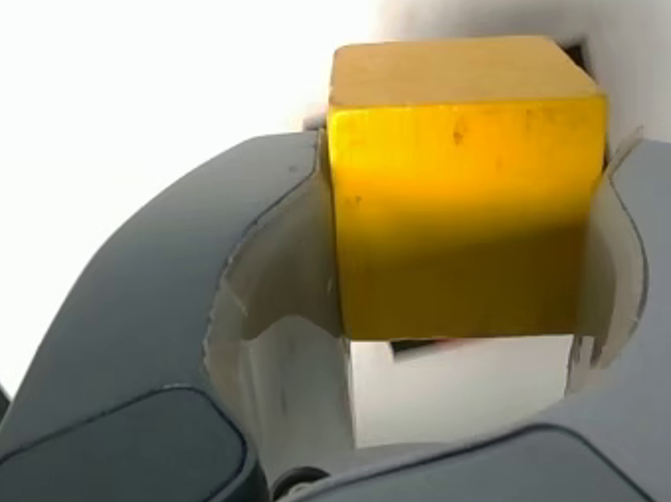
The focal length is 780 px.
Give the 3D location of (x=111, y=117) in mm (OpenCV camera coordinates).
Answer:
(-79, -47, 269)

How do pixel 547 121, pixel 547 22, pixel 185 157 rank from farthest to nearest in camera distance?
pixel 185 157 > pixel 547 22 > pixel 547 121

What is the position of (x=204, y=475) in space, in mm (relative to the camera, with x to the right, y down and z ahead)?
(-11, 19, 68)

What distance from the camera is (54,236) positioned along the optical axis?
297mm

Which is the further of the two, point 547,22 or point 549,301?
point 547,22

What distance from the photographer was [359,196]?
110mm

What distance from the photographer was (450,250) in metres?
0.112

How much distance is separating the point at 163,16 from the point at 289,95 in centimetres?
4.9

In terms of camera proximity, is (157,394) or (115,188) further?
(115,188)

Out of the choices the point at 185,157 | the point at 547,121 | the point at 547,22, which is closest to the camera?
the point at 547,121

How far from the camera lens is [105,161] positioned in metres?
0.278

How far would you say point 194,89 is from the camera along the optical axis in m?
0.261

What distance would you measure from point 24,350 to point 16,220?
0.212 ft

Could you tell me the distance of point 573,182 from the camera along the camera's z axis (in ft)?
0.350

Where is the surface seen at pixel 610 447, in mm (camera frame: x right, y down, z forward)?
(22, 16, 62)

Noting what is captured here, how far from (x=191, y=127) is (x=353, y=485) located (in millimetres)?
222

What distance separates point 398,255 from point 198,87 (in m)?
0.168

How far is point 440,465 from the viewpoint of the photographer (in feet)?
0.205

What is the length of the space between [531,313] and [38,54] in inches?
8.14

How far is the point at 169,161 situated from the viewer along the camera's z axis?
0.907ft

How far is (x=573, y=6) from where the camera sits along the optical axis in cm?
23.9

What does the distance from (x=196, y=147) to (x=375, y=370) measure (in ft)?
0.387

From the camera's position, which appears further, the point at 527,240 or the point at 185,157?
the point at 185,157
